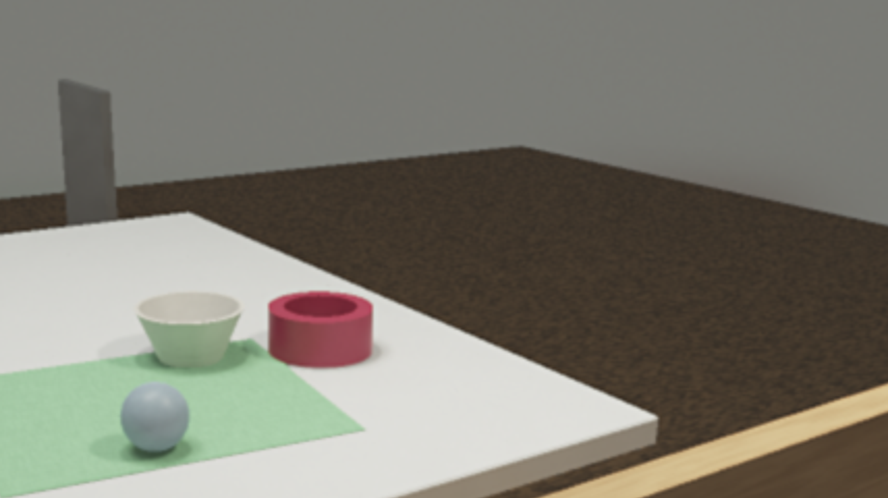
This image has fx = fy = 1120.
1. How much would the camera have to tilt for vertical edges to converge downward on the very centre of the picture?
Approximately 76 deg
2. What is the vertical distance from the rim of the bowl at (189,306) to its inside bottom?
Approximately 5.0 cm
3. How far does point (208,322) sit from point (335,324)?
Approximately 12.3 cm
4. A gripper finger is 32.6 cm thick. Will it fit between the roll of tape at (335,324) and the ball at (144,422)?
No
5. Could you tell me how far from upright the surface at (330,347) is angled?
Approximately 0 deg
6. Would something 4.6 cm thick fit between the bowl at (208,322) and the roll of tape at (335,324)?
No
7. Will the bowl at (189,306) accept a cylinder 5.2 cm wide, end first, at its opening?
Yes
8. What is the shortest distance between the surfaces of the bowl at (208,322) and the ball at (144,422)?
Approximately 14.1 cm
